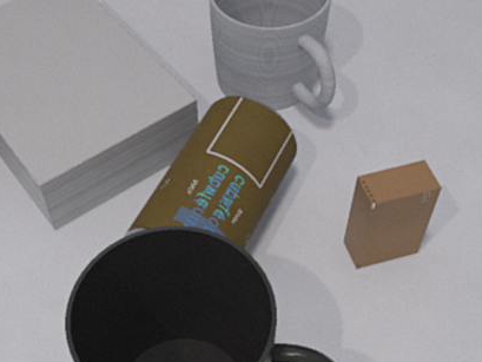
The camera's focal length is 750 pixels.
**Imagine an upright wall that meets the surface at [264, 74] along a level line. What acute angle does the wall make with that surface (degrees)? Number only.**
3

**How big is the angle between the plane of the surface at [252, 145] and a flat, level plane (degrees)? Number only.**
27

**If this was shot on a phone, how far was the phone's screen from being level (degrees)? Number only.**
38

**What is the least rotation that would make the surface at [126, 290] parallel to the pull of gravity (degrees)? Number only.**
3

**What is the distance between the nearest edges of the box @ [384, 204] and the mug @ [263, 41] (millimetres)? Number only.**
86

